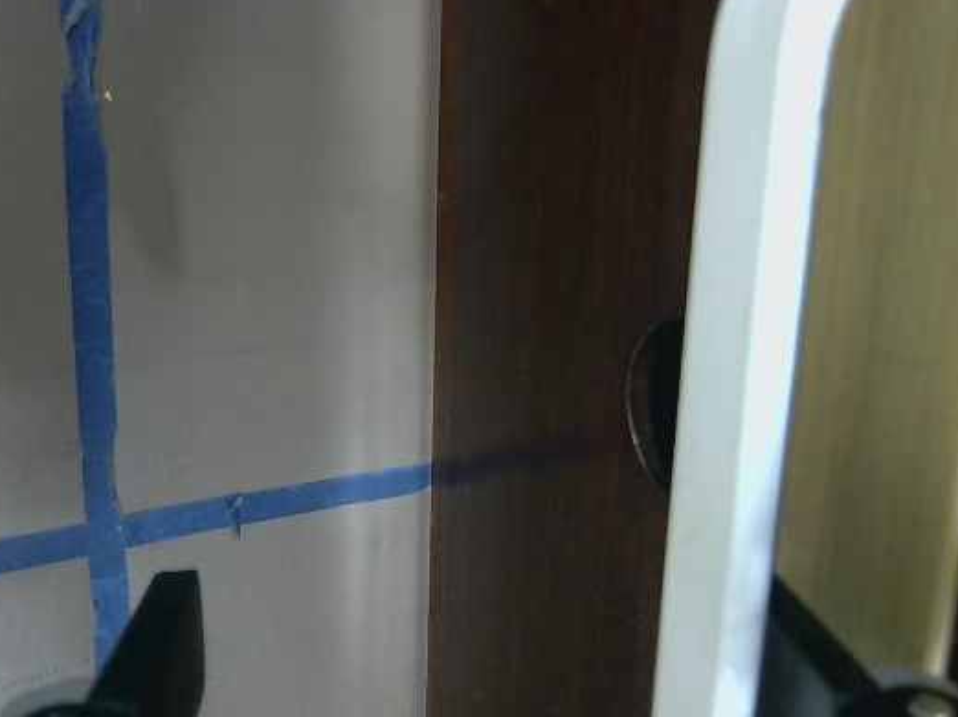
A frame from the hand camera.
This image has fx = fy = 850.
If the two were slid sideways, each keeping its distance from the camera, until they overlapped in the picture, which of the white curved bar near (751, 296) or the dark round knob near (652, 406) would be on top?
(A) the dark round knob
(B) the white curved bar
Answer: B
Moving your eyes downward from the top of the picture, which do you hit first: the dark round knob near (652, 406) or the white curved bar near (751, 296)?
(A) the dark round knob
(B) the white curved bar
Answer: B
